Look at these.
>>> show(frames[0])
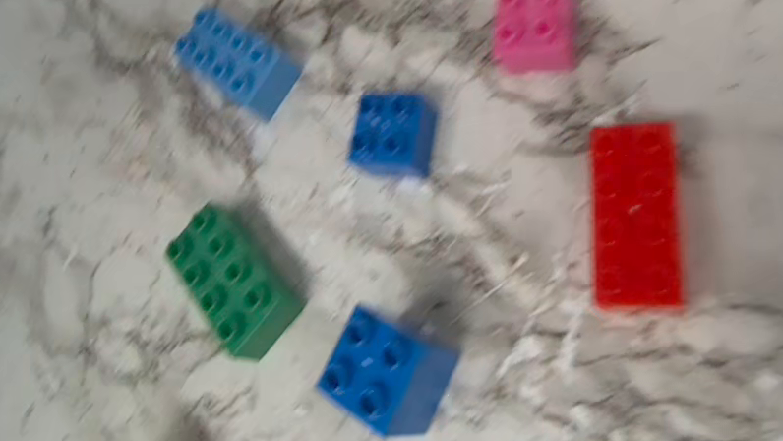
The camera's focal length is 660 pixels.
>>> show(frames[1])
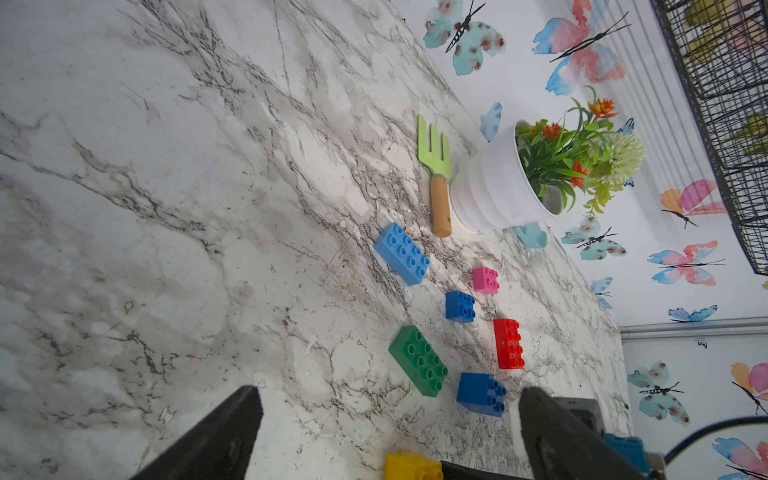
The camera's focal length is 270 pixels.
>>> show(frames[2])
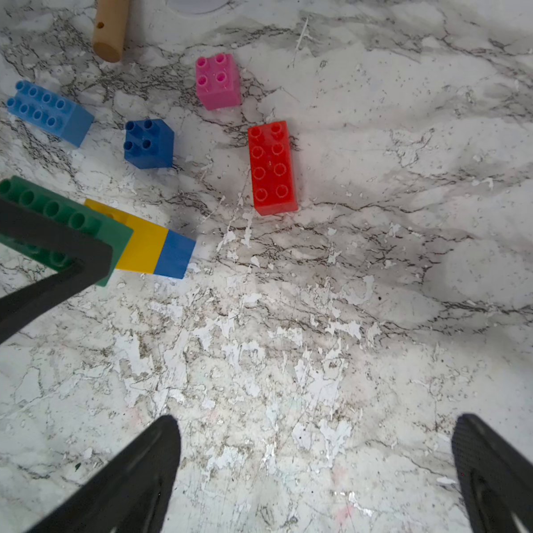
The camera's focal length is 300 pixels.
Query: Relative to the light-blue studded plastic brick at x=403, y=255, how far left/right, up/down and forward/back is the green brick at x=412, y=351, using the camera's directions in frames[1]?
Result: Right 1cm; down 9cm; back 3cm
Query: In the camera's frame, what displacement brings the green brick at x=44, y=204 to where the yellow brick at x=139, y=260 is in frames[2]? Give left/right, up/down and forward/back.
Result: Right 1cm; down 2cm; forward 5cm
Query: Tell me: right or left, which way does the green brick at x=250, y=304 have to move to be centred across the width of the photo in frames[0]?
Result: Right
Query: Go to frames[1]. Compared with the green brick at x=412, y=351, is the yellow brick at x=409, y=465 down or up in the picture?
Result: Down
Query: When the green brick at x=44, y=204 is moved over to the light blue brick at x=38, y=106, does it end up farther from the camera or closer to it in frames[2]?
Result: Farther
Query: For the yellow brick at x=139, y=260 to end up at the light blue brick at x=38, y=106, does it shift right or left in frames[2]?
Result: Left
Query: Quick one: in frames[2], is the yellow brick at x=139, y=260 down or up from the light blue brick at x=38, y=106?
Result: Down
